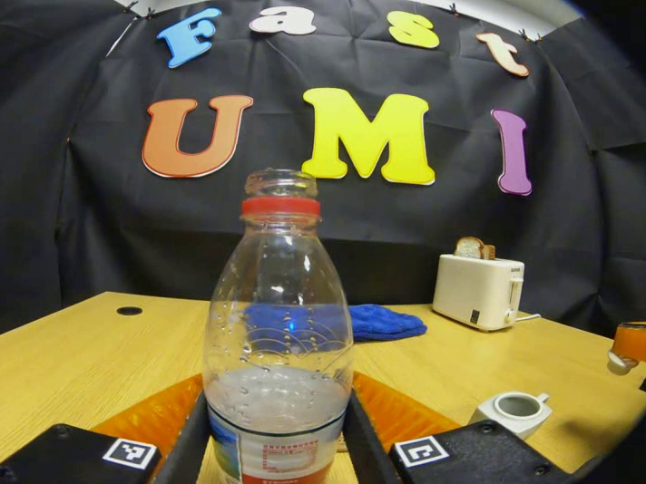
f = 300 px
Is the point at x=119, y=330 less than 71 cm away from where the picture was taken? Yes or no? Yes.
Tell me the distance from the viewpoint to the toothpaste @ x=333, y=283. Toothpaste not visible.
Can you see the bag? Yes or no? No.
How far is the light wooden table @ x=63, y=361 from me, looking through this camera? 20.4 cm.
